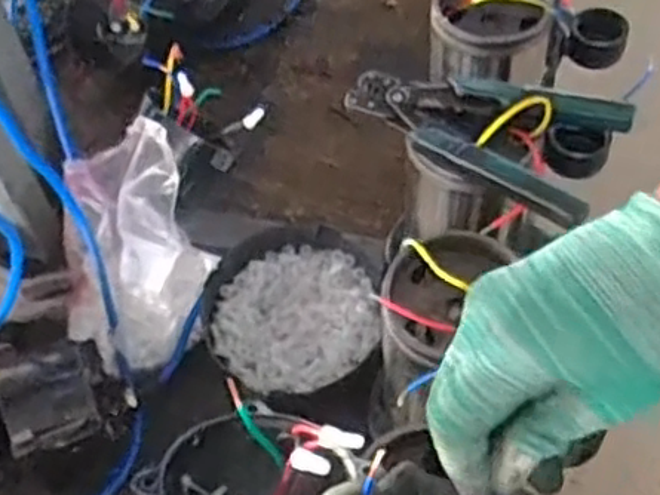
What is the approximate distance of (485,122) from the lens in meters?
0.565

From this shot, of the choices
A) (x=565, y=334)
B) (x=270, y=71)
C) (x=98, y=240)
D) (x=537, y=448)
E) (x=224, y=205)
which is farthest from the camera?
(x=270, y=71)

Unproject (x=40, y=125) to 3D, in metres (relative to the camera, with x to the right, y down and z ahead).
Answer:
(-0.226, -0.096, 0.681)

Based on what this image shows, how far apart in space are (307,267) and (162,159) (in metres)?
0.145

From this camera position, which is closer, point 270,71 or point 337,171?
point 337,171

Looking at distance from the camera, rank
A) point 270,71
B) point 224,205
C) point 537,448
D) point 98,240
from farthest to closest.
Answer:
point 270,71
point 224,205
point 98,240
point 537,448

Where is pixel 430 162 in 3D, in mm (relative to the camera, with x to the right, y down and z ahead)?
(66, -56, 562)

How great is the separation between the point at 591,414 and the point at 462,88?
0.289 metres

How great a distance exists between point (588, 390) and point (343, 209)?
47.0 cm

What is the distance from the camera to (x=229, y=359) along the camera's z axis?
2.213 feet

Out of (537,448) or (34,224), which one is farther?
(34,224)

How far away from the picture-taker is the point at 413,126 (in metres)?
0.569

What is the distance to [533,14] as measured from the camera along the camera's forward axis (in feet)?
2.171

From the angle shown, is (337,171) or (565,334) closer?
(565,334)

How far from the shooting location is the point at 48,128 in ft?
2.268

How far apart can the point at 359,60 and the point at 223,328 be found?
13.09 inches

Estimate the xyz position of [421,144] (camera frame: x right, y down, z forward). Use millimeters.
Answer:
(60, -67, 561)

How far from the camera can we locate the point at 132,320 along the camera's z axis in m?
0.685

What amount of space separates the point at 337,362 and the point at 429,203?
0.145m

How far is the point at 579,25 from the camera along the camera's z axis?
82.0 cm

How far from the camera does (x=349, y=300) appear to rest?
0.686 m

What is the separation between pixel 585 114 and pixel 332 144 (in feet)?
1.020

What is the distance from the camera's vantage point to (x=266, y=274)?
0.712 meters
